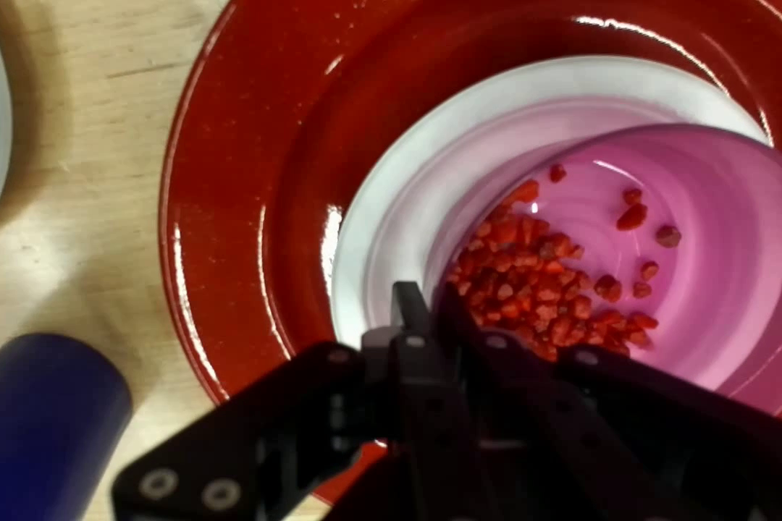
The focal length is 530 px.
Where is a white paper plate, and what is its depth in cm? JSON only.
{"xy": [370, 210], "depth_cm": 17.7}
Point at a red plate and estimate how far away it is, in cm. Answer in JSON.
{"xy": [236, 181], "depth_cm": 17.5}
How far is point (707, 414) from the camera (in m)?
0.100
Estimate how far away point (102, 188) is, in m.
0.196
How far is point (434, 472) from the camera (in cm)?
7.7
